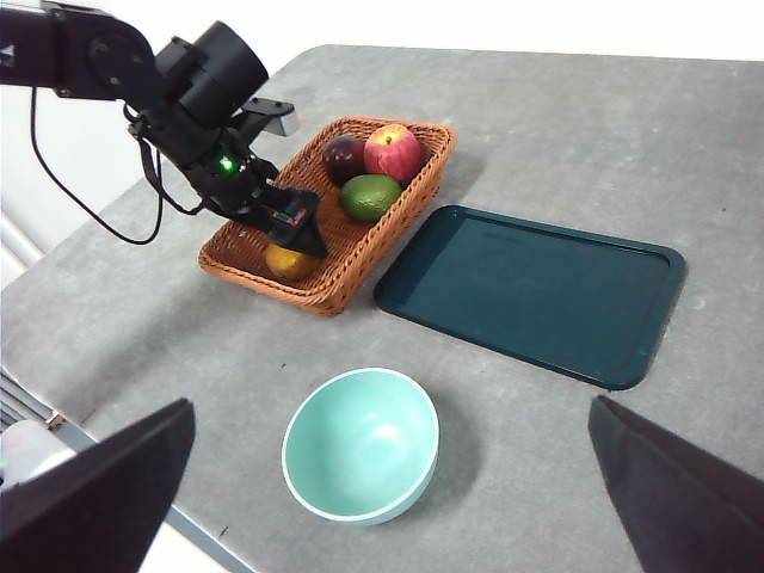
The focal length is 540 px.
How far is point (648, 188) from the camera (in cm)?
57.4
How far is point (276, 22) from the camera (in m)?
1.079
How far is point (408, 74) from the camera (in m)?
0.882
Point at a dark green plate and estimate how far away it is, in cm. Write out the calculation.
Position in the image: (531, 293)
Opposite edges: (409, 240), (665, 328)
Apparent size = √((665 - 409)² + (328 - 240)²) = 271 px
Real size ≈ 27.1 cm
Depth = focal length × real size / apparent size = 540 × 27.1 / 271 = 54.0 cm
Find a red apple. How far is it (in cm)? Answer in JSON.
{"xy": [393, 151], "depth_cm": 60.9}
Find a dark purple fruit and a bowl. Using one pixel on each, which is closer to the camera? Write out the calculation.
Dark purple fruit: at (344, 156), depth ≈ 64.2 cm
Bowl: at (361, 445), depth ≈ 44.6 cm
Comparison: 44.6 < 64.2
Closer: bowl
